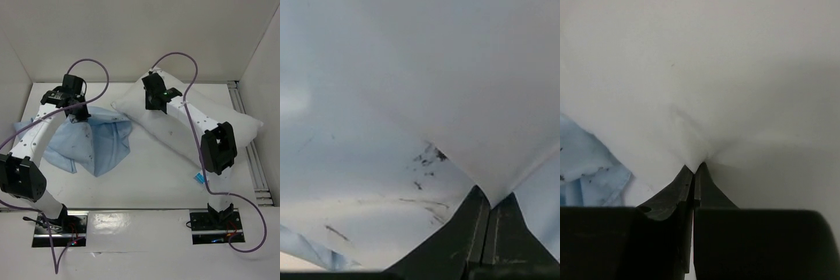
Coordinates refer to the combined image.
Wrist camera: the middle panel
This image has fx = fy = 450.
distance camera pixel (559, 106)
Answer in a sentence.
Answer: From the look of it, pixel (559, 106) is 0.242 m from the camera.
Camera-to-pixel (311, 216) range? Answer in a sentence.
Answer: The scene depth at pixel (311, 216) is 0.302 m.
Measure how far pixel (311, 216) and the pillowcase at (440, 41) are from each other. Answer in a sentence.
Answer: The real-world distance between pixel (311, 216) and the pillowcase at (440, 41) is approximately 0.136 m.
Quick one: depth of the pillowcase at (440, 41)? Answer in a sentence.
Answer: The pillowcase at (440, 41) is at a depth of 0.265 m.
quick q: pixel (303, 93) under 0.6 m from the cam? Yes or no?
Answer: yes
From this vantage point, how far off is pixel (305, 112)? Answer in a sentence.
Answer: The estimated depth of pixel (305, 112) from the camera is 0.288 m.
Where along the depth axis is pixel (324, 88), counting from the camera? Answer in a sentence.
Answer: The depth of pixel (324, 88) is 0.283 m.
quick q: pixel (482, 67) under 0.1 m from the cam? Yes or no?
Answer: no
